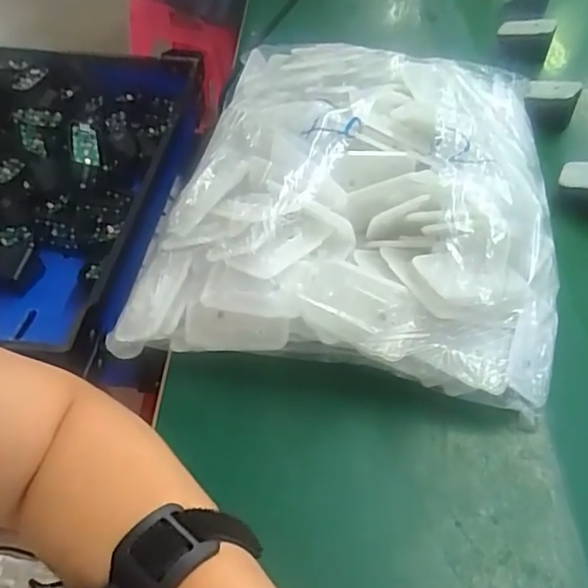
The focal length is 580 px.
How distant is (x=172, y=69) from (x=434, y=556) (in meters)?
0.786

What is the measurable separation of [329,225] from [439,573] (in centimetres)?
21.8

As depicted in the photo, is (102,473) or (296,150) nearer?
(102,473)

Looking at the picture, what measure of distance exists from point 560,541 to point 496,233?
0.578 feet

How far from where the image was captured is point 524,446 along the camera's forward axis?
0.346 m

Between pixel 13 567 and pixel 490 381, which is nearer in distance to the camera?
pixel 490 381

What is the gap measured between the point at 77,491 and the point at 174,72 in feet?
2.438

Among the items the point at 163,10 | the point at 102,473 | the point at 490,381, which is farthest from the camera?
the point at 163,10

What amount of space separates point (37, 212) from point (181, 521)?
56.5cm

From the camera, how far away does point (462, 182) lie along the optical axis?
1.135 feet

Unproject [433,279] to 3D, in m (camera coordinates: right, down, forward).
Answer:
(0.083, -0.009, 0.337)

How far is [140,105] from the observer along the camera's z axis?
0.875 meters

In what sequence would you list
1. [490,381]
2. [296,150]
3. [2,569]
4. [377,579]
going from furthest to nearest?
[2,569]
[296,150]
[490,381]
[377,579]

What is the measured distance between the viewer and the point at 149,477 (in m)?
0.284

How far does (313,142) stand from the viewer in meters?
0.383

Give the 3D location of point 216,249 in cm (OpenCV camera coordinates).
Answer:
(-4.8, -2.8, 37.1)

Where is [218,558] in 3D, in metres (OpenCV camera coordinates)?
(-0.030, 0.108, 0.240)

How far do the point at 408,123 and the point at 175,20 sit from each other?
39.43 inches

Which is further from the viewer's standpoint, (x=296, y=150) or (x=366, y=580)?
(x=296, y=150)

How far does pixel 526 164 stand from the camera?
1.321 feet

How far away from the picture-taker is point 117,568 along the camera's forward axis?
0.247 metres

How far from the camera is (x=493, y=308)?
0.345 metres

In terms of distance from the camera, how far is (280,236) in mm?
369
